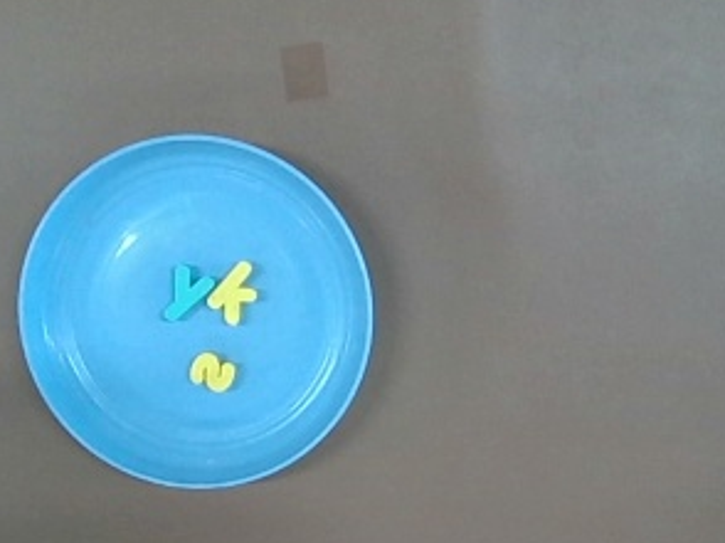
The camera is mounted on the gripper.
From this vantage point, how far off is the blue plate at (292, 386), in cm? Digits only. 55
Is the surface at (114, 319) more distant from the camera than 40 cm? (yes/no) yes
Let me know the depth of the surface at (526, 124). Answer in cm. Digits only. 55
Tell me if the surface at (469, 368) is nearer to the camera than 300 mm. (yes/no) no
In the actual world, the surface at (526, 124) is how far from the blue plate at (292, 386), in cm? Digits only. 20
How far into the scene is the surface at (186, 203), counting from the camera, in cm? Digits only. 54
